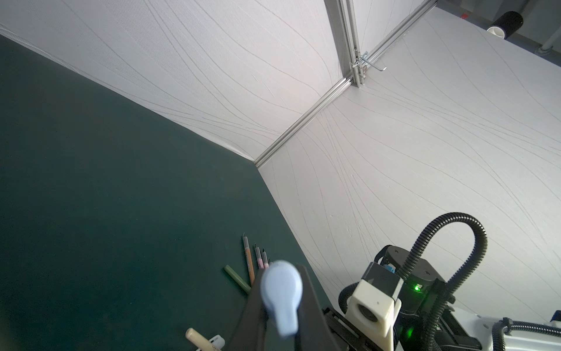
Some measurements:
pixel (x=46, y=120) depth (cm)	29.1
estimated depth of pixel (x=442, y=136) (cm)	66.2
pixel (x=137, y=77) to pixel (x=46, y=120) dist (cm)	22.1
additional distance pixel (x=487, y=275) beyond pixel (x=95, y=69) (cm)	12.3
